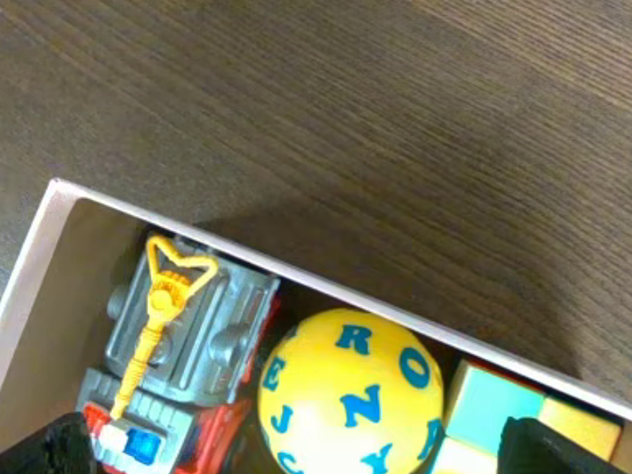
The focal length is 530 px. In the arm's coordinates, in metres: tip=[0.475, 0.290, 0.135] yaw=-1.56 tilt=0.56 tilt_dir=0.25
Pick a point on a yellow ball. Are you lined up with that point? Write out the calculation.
Yellow ball: at (348, 402)
Where the gripper would land: (336, 384)
Gap right in the picture: about 0.003 m
Gap up in the picture: about -0.005 m
Picture right, in the arm's axes = (cos(yaw), sin(yaw)) = (cos(-1.56), sin(-1.56)) = (0.011, -1.000)
Picture up, in the arm's axes = (-sin(yaw), cos(yaw)) = (1.000, 0.011)
Move = gap right * picture right + gap up * picture up = 0.003 * (0.011, -1.000) + (-0.005) * (1.000, 0.011) = (-0.005, -0.003) m
New position = tip + move = (0.475, 0.290) + (-0.005, -0.003) = (0.470, 0.287) m
Distance to move = sqrt((-0.005)^2 + (-0.003)^2) = 0.006 m
Lined up (within 0.02 m)? 0.006 < 0.02, so yes
